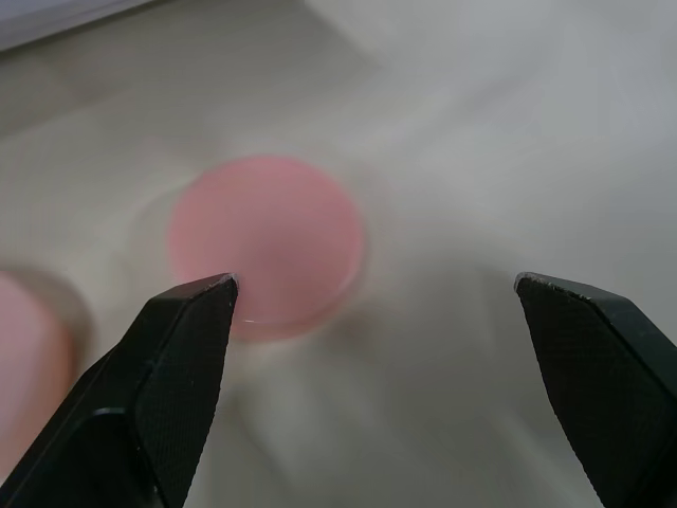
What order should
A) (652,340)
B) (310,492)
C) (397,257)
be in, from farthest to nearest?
(397,257) → (310,492) → (652,340)

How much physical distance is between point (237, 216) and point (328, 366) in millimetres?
50

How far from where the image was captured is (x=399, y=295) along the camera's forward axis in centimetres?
12.2

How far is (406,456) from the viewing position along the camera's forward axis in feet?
0.339

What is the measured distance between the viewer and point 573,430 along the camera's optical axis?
0.074 meters

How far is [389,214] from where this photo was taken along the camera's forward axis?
134mm

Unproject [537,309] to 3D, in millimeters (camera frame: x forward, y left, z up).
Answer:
(89, -44, -14)

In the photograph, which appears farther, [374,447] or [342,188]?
[342,188]

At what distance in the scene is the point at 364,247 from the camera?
12.6 cm

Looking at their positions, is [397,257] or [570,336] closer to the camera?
[570,336]

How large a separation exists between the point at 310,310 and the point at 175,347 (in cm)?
5.3

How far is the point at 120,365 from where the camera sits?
0.199 feet

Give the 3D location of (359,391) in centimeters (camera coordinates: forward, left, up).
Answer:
(11.0, -0.7, -3.8)

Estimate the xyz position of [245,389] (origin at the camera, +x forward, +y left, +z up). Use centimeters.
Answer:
(10.6, 2.3, -3.7)

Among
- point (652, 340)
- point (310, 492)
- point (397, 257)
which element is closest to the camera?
point (652, 340)

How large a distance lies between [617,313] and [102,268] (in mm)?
123

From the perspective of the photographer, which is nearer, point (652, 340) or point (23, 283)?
point (652, 340)

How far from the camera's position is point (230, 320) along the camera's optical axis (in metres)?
0.097

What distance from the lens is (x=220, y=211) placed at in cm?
12.3

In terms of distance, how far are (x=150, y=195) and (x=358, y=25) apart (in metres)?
0.122

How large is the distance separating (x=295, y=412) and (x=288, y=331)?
21 mm

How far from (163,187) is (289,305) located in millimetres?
55

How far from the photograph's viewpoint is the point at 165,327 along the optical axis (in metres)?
0.067
